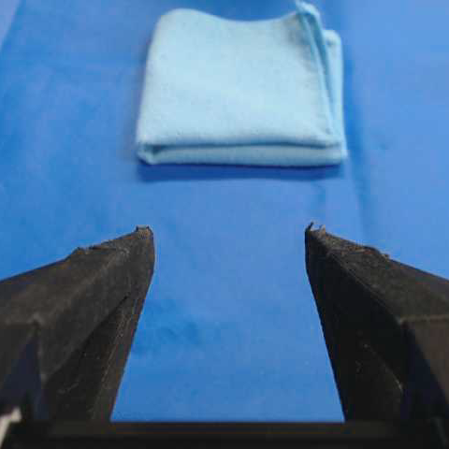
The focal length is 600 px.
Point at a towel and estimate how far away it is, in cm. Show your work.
Position in the image: (241, 89)
Edge pixels: (143, 84), (341, 84)
Size in pixels = 341 - 143 = 198 px
Physical size: about 14.9 cm
Distance = focal length * physical size / size in pixels = 600 * 14.9 / 198 = 45.2 cm
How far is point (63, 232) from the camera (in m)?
0.37
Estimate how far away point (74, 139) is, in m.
0.42
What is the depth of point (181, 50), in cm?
47.7
